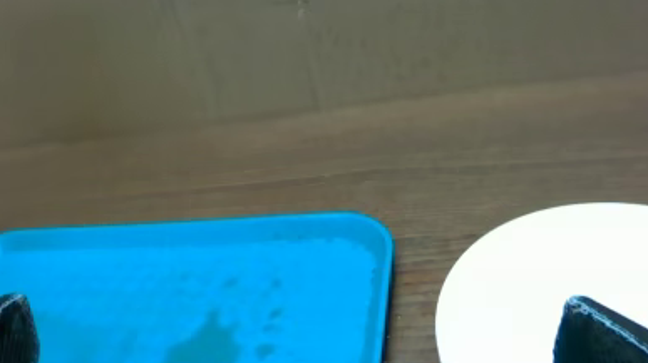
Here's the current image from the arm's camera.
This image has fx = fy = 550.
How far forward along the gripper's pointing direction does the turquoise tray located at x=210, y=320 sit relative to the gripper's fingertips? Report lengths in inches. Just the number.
8.2

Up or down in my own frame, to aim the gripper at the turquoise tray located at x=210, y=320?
down

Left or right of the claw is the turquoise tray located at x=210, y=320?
left

